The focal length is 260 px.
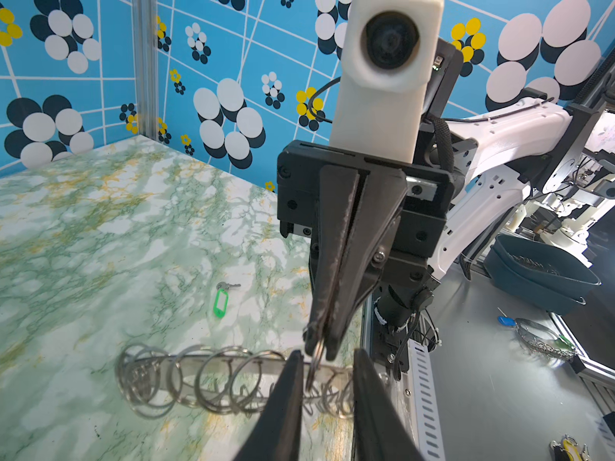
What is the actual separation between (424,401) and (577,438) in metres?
0.306

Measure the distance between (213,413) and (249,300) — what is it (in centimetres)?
16.3

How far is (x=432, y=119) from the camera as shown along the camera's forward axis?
205 mm

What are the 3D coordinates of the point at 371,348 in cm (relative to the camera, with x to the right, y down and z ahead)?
(11.6, 19.4, 46.0)

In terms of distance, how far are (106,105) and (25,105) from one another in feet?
0.539

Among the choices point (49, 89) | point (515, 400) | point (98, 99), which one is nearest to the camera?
point (515, 400)

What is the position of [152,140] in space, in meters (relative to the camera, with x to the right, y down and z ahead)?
(-0.440, -0.244, 0.752)

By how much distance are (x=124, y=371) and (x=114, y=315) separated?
0.081m

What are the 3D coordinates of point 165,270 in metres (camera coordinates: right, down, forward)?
(-0.238, 0.063, 0.458)

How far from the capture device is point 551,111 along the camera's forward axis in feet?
0.961

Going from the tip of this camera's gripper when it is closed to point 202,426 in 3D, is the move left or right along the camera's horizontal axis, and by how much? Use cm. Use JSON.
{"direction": "left", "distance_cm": 12.7}

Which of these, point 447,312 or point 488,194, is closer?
point 488,194

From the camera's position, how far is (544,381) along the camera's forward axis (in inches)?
20.58

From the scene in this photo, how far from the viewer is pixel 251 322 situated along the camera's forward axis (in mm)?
436

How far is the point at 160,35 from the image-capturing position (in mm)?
664

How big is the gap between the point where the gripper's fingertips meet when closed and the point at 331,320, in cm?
1.8

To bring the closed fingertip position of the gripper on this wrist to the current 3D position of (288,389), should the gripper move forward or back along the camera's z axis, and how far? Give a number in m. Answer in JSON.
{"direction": "back", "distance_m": 0.022}

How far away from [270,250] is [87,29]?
1.875ft

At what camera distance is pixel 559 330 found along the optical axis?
0.653 metres

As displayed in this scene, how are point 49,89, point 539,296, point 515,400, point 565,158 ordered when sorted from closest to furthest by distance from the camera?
1. point 565,158
2. point 515,400
3. point 49,89
4. point 539,296

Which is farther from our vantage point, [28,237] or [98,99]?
[98,99]

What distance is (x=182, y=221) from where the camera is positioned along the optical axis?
21.84 inches

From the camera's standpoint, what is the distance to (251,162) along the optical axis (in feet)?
2.581

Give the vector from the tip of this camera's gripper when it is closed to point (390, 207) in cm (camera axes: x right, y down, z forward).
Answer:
(3.3, -5.6, 1.9)

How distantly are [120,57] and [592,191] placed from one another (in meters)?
1.200

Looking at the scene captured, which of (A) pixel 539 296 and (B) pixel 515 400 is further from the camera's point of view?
(A) pixel 539 296

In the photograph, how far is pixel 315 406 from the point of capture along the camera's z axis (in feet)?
1.212
